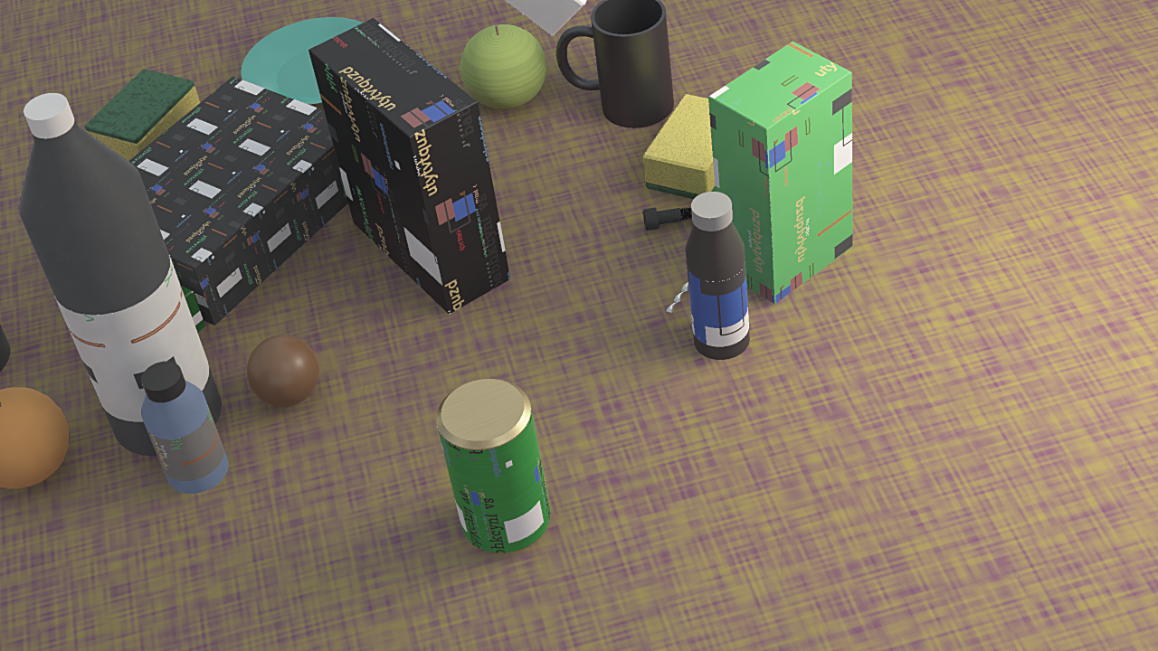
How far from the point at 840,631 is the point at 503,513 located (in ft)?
0.81

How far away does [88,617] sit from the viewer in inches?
51.85

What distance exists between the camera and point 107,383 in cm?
137.2

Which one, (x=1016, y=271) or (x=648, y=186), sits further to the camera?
(x=648, y=186)

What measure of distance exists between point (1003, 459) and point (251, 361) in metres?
0.58

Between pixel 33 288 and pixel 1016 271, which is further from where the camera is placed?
pixel 33 288

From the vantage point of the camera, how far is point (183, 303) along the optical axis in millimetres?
1371

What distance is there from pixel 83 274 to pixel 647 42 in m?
0.55

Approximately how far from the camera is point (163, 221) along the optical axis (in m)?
1.52

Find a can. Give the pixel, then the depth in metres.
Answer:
(494, 465), 1.244 metres

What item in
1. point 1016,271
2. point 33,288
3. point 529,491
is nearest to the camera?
point 529,491

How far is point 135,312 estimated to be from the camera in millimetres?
1323

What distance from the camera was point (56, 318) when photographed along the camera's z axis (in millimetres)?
1552

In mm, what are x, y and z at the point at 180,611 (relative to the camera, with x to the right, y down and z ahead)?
(-287, 206, 1311)

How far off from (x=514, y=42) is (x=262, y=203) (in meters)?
0.28

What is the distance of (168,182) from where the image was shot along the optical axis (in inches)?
61.42

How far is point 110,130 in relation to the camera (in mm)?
1673

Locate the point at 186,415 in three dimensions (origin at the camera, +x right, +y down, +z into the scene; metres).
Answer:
(-0.289, 0.066, 1.342)

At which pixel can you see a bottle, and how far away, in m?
(716, 279), 1.371 m
